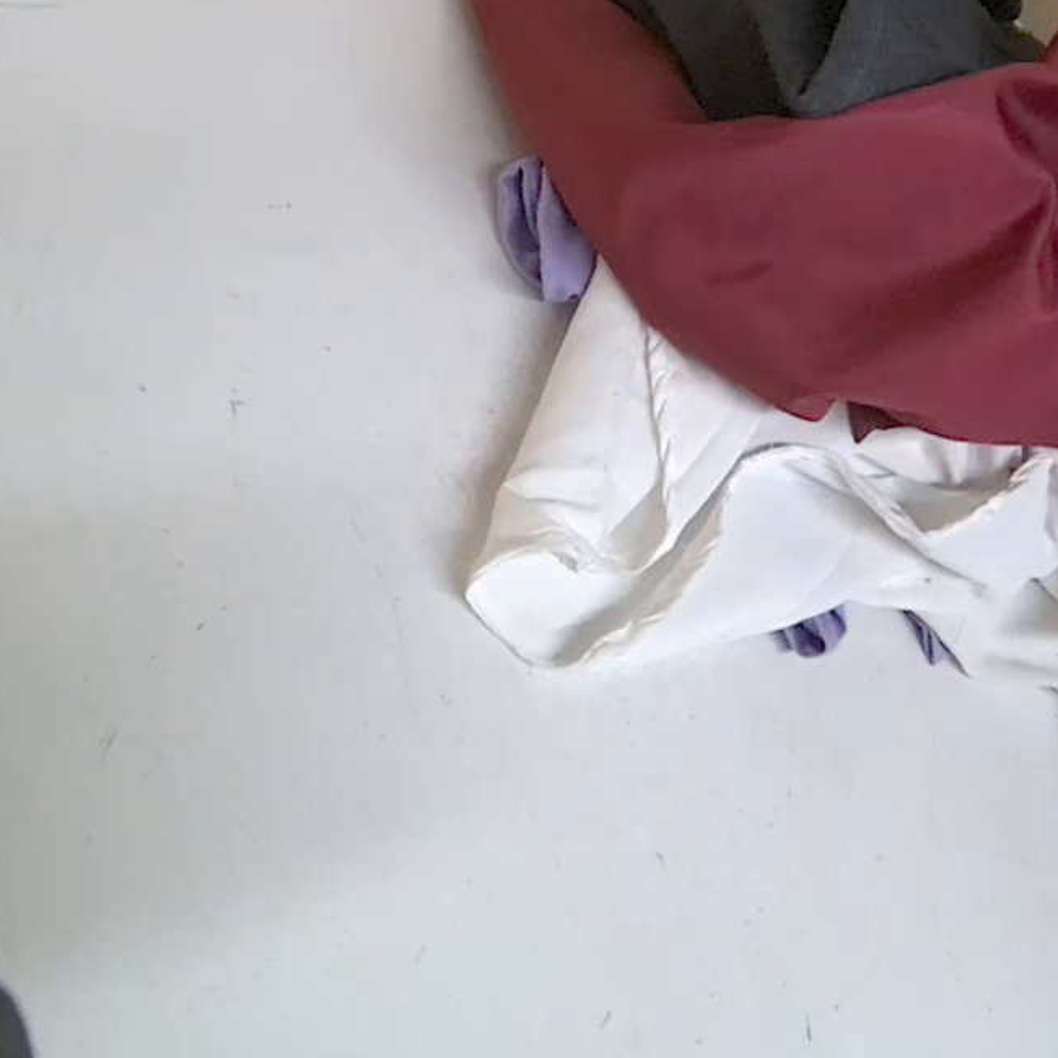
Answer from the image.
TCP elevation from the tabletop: 20.1 centimeters.
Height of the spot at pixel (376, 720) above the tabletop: 0.0 centimeters.
